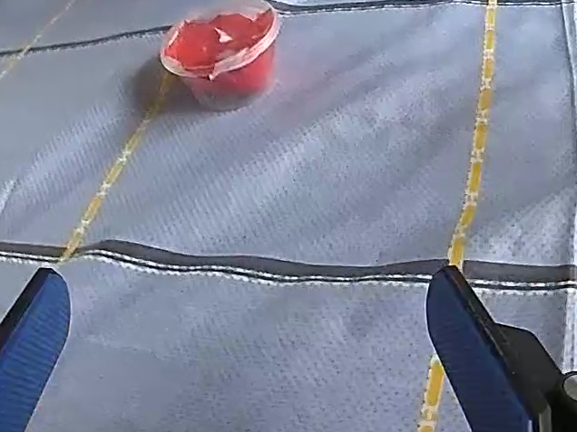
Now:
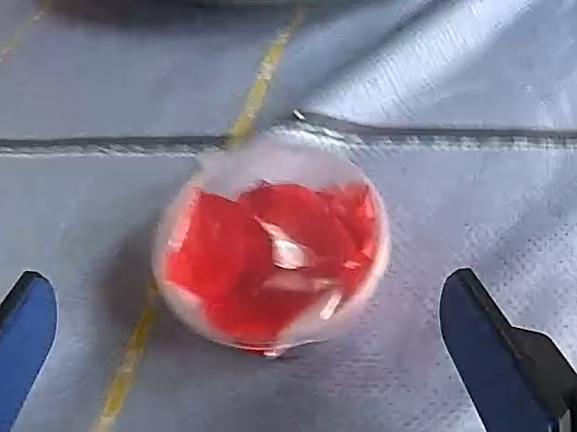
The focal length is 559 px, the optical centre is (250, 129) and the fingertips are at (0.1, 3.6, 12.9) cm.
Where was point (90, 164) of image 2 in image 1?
[129, 43]
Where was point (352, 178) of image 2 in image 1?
[263, 7]
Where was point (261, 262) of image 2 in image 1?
[212, 43]
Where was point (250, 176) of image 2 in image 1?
[213, 14]
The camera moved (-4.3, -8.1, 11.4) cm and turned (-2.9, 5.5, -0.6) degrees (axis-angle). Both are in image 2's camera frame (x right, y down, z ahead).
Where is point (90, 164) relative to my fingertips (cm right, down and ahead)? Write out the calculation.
Same point in image 1: (129, 43)
Lens distortion: small
With the camera's turn undone = (129, 43) rotated by (2.9, -5.5, 0.6) degrees = (71, 10)
Disparity in y = 10 - 164 = -154 px
Pixels from centre = 10 - 129 = -119 px
Depth = (focal length × move down - pixels from centre × move ahead) / disparity = (559 × (-8.1) - (-119) × 11.4) / (-154) = (-4527.9 - (-1356.6)) / (-154) = -3171.3 / (-154) = 20.6 cm
Right of the camera ≈ -6.1 cm
Down from the camera ≈ 1.3 cm
From the fingertips = (right, down, depth) - fingertips = (-6.1, 1.3, 20.6) - (0.1, 3.6, 12.9) = (-6.2, -2.3, 7.7) cm
Between the fingers? no
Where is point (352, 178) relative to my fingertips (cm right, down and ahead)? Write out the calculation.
Same point in image 1: (263, 7)
Lens distortion: small
With the camera's turn undone = (263, 7) rotated by (2.9, -5.5, 0.6) degrees = (211, -23)
Disparity in y = -23 - 178 = -201 px
Pixels from centre = -23 - 129 = -152 px
Depth = (focal length × move down - pixels from centre × move ahead) / disparity = (559 × (-8.1) - (-152) × 11.4) / (-201) = (-4527.9 - (-1732.8)) / (-201) = -2795.1 / (-201) = 13.9 cm
Right of the camera = (x - centre x) × depth / focal length = (352 - 250) × 13.9 / 559 = 2.5 cm
Down from the camera = (y - centre y) × depth / focal length = (178 - 129) × 13.9 / 559 = 1.2 cm
From the fingertips = (right, down, depth) - fingertips = (2.5, 1.2, 13.9) - (0.1, 3.6, 12.9) = (2.4, -2.4, 1.0) cm
Between the fingers? no
